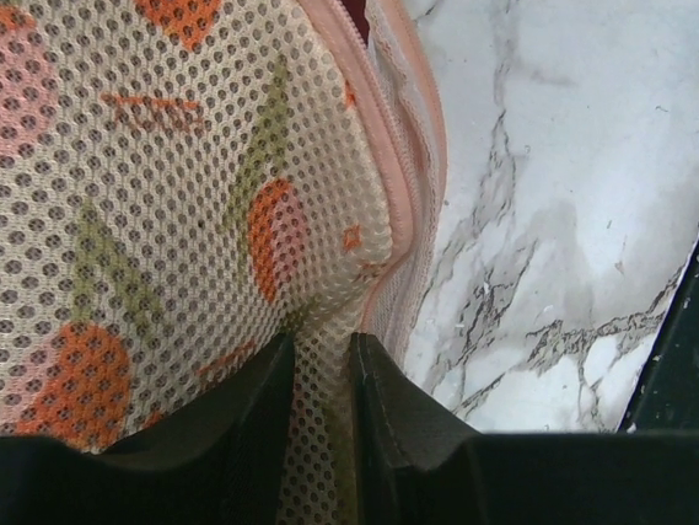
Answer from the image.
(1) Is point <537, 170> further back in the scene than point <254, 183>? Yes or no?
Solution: Yes
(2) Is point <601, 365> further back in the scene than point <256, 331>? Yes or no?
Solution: Yes
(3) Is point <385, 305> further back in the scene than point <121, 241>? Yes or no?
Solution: Yes
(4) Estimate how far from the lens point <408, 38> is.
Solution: About 6.0 inches
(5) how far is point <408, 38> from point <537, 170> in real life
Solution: About 2.2 inches
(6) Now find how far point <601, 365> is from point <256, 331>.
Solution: About 4.6 inches
